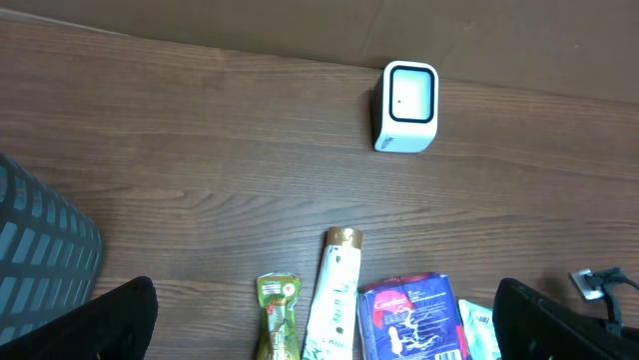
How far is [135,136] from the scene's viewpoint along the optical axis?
476 mm

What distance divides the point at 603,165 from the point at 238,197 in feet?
2.21

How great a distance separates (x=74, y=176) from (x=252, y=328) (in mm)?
320

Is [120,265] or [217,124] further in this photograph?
[217,124]

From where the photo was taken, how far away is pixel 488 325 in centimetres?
8.6

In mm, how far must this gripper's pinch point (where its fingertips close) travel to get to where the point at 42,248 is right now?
317

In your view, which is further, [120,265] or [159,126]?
[159,126]

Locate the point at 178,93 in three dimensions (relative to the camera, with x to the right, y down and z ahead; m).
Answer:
(-0.225, -0.138, 0.509)

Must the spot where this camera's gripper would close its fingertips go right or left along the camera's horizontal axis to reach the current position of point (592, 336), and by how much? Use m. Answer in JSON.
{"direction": "right", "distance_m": 0.052}

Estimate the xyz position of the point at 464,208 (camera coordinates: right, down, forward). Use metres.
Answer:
(0.236, 0.045, 0.531)

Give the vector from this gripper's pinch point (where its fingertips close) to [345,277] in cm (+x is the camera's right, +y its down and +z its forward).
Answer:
(3.3, 9.1, 32.6)

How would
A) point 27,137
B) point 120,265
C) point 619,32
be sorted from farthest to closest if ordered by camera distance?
point 619,32, point 27,137, point 120,265

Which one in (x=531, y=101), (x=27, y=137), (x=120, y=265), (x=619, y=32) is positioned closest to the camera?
(x=120, y=265)

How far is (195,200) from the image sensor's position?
461mm

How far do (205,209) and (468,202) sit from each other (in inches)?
16.38

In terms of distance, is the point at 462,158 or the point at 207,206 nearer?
the point at 207,206

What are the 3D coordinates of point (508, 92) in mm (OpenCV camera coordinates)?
(366, -172, 627)

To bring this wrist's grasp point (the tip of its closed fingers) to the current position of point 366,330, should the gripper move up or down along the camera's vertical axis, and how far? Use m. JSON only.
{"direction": "down", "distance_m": 0.150}

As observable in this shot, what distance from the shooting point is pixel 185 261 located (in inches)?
17.07

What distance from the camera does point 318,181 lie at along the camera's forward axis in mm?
502

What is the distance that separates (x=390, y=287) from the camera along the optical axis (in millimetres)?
413

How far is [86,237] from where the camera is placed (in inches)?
14.39

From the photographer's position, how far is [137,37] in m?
0.53

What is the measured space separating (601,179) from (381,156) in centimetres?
43.1

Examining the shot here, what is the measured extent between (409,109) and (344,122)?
109mm

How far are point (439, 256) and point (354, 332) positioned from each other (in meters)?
0.17

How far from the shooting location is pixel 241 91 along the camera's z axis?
529mm
